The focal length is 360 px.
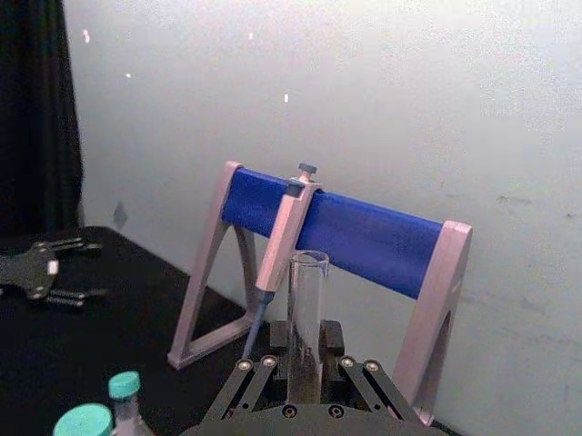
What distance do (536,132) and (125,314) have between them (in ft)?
1.970

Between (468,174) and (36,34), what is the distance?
3.269 ft

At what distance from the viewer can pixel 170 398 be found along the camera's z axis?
42.4cm

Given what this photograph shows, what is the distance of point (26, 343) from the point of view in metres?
0.484

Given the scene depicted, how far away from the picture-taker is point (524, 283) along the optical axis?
366 mm

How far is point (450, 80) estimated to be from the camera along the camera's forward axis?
0.376 metres

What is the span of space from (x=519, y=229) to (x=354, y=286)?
0.213 metres

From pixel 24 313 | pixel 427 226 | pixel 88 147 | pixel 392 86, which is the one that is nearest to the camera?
pixel 427 226

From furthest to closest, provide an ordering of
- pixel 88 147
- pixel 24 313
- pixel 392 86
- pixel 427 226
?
1. pixel 88 147
2. pixel 24 313
3. pixel 392 86
4. pixel 427 226

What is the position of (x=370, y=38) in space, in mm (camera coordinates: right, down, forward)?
(97, -213, 422)

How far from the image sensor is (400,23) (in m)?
0.397

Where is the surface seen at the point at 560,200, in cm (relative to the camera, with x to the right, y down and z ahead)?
(25.7, -1.7, 33.6)

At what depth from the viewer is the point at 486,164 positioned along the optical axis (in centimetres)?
36.8

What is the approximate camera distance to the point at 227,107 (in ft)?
1.934

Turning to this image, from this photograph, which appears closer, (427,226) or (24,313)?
(427,226)

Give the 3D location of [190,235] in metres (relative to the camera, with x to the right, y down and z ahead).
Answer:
(-0.196, 0.035, 0.713)

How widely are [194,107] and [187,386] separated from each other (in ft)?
1.503

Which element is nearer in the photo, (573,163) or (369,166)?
(573,163)

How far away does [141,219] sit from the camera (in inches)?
32.38

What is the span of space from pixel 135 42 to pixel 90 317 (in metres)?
0.539

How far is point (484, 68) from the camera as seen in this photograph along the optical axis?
13.96 inches

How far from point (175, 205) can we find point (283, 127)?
321mm

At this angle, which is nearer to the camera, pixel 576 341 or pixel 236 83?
pixel 576 341
